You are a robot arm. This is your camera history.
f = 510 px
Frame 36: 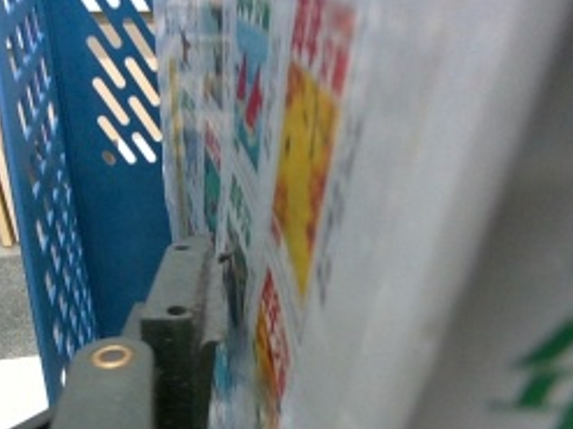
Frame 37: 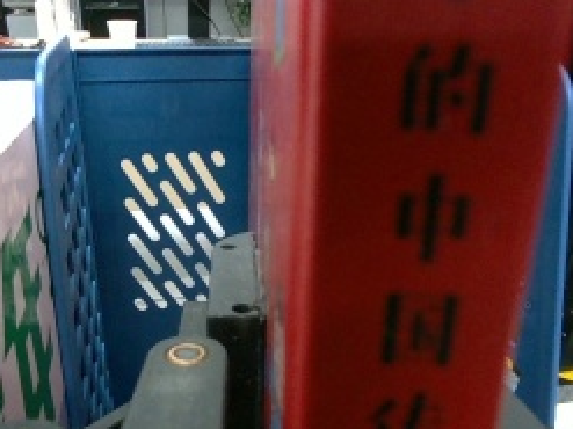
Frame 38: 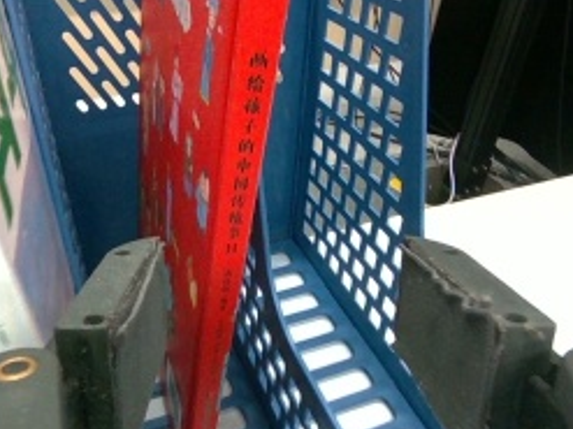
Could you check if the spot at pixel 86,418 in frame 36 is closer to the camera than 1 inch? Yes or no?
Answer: No
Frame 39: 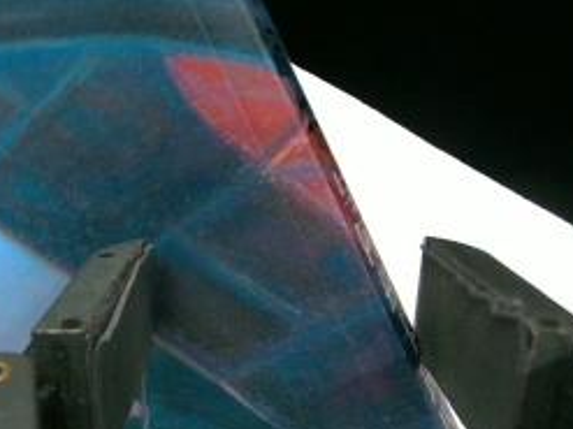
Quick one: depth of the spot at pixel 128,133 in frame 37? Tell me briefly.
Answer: Roughly 8.8 inches.
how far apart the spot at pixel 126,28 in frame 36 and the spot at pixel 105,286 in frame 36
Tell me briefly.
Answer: About 5.8 inches.
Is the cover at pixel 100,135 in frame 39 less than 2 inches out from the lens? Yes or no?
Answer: No
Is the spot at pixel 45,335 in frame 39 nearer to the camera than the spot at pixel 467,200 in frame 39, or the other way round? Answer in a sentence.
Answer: The spot at pixel 45,335 in frame 39 is nearer.
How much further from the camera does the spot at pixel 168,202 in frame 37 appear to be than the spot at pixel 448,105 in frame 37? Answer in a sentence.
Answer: My estimate is 8.1 inches.
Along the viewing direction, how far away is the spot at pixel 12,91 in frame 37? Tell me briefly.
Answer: Approximately 6.4 inches.
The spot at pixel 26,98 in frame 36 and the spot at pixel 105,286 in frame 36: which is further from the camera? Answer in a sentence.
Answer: The spot at pixel 105,286 in frame 36 lies farther out.
